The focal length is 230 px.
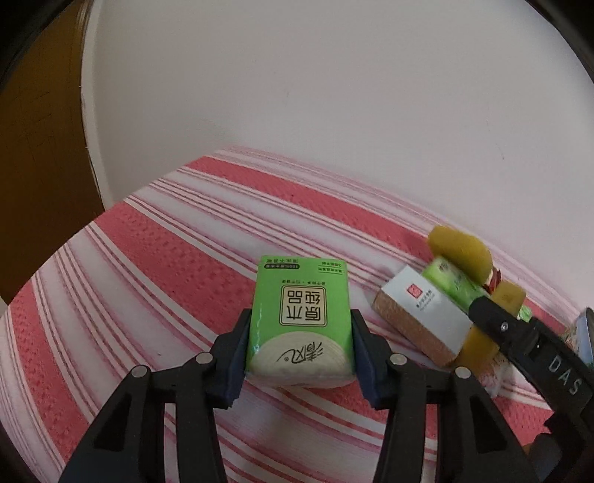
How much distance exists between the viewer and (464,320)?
14.1 cm

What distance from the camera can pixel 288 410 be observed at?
0.376ft

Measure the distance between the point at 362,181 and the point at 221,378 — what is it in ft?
1.201

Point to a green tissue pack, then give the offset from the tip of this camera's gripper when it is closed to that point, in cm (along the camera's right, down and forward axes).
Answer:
(300, 304), offset (0.2, -1.1, -2.5)

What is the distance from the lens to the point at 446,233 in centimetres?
18.6

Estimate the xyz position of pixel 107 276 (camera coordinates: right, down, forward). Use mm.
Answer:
(-182, 22, 163)

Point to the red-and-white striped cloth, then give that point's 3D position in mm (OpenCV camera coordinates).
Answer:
(148, 282), at (-130, 25, 168)

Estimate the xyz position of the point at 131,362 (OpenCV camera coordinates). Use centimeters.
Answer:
(-11.7, 7.7, 11.8)

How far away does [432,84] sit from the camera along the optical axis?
21.7 cm

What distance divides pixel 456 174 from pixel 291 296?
33.3 centimetres

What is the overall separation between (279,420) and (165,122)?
751 millimetres

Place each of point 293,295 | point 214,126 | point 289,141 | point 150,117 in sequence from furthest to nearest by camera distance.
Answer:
point 150,117 → point 214,126 → point 289,141 → point 293,295

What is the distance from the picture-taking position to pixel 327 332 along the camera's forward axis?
0.318 ft

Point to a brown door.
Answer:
(37, 148)

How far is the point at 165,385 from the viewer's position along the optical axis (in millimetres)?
62

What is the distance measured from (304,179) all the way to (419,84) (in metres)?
0.237

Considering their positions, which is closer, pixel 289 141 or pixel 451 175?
pixel 451 175

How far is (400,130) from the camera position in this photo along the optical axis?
0.288 metres

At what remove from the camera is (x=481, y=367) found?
10.5 cm

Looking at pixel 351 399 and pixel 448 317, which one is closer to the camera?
pixel 351 399
